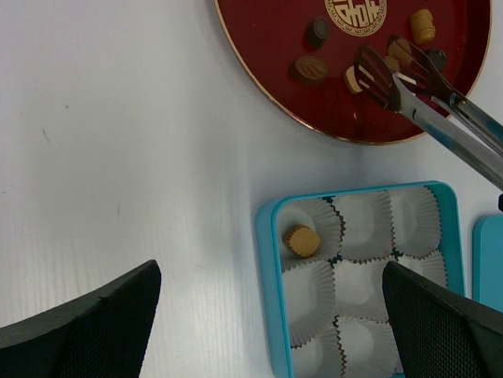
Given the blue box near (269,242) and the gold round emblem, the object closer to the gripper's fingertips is the blue box.
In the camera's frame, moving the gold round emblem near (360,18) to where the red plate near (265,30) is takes 10 cm left, 3 cm down and 3 cm back.
